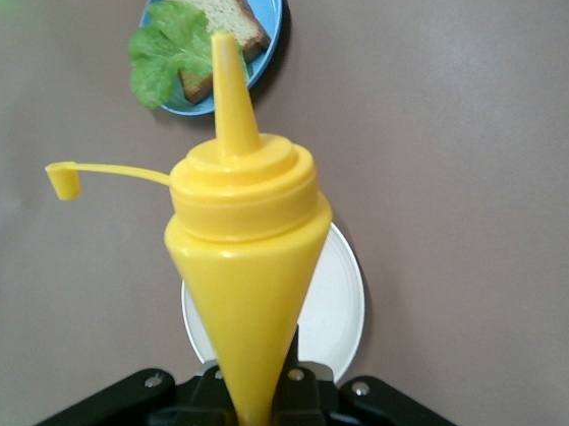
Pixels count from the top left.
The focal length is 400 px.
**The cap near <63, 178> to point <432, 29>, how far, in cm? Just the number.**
42.6

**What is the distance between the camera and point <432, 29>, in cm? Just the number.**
33.4

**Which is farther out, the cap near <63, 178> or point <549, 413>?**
cap near <63, 178>

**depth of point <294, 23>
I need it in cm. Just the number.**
39.8

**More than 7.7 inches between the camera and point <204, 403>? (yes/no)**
No

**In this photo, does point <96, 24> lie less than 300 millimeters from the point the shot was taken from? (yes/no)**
No

